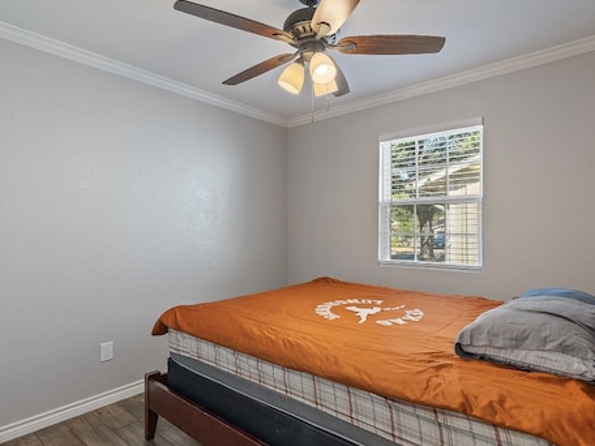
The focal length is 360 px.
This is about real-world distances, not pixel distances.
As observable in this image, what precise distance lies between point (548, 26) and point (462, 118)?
2.58 feet

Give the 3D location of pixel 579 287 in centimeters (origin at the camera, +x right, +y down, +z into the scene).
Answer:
(184, 42, 225)

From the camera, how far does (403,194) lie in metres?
3.20

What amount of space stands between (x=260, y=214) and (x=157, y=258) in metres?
1.19

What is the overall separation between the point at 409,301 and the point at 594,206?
1.32 meters

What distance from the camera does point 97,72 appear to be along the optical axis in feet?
8.80

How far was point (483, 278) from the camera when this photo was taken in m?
2.67

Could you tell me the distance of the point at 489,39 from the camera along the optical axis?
229 centimetres

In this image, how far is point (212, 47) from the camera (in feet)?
8.11

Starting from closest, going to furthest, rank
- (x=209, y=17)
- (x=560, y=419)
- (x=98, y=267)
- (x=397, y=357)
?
1. (x=560, y=419)
2. (x=397, y=357)
3. (x=209, y=17)
4. (x=98, y=267)

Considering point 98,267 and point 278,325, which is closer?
point 278,325

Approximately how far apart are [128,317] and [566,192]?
3.24 m

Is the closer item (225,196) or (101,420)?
(101,420)

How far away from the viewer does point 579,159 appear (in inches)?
89.8

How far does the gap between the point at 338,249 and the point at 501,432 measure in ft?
8.60

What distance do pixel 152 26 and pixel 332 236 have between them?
2268 mm

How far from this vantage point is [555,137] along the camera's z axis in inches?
93.9

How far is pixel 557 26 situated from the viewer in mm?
2130

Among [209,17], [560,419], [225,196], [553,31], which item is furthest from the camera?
[225,196]

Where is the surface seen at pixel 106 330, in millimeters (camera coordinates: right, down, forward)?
(-1378, 785, 2670)

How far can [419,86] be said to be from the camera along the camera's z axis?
119 inches

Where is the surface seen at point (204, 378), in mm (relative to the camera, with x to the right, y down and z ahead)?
(-487, 824, 1907)

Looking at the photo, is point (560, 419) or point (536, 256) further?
point (536, 256)
